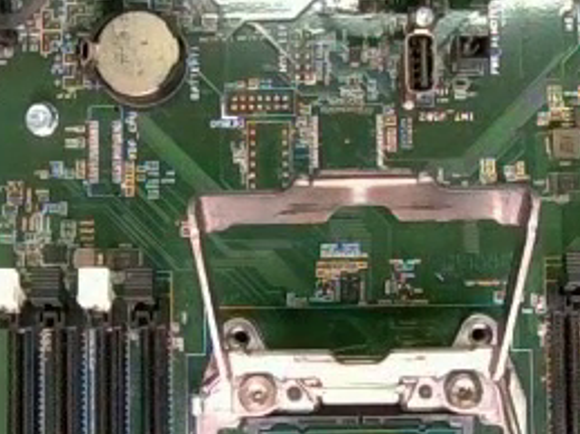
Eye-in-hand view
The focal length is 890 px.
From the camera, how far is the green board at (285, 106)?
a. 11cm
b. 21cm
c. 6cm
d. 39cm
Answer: b
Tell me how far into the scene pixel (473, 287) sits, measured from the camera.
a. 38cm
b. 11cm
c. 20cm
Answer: c
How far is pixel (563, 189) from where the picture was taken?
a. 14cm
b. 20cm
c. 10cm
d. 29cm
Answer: b
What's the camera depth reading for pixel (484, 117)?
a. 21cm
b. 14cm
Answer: a
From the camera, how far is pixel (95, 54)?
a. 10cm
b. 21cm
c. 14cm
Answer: b
